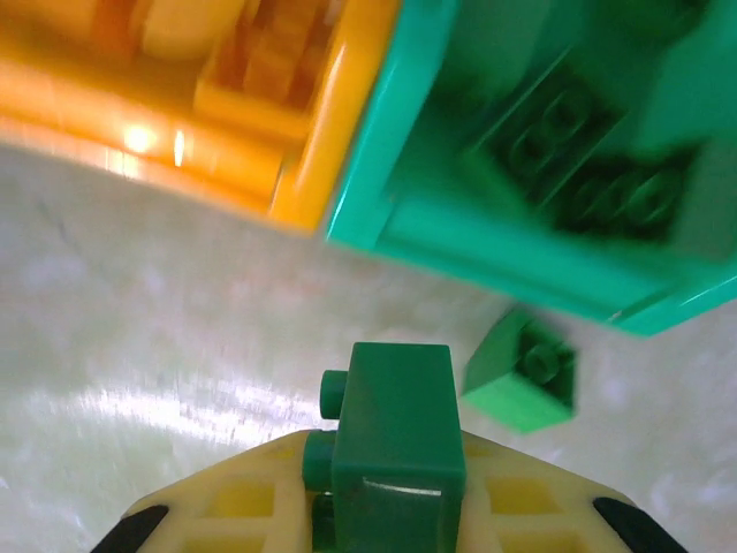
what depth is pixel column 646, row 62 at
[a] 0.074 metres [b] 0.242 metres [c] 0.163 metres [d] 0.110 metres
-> c
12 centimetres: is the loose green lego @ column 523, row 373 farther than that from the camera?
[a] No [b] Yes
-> b
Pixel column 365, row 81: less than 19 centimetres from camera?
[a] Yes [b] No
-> a
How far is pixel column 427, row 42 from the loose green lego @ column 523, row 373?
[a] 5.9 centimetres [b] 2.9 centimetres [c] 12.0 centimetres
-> c
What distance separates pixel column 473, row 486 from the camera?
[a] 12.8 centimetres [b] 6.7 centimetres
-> b
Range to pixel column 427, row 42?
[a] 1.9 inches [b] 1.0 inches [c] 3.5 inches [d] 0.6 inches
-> c
